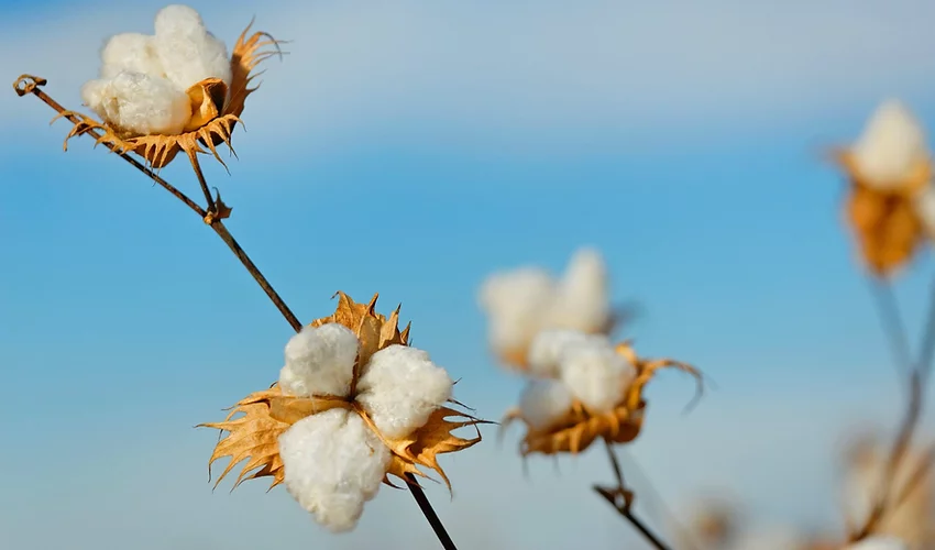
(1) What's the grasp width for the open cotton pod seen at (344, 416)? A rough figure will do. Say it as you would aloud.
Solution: eighty-one millimetres
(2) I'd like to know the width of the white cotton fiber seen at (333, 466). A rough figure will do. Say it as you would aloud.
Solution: thirty-four millimetres
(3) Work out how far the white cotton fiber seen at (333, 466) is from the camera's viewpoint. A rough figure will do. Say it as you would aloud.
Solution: four hundred sixty-eight millimetres
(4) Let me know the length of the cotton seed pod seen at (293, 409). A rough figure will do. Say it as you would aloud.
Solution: ninety-two millimetres
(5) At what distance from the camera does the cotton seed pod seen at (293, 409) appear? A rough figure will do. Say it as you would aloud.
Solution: four hundred eighty-two millimetres
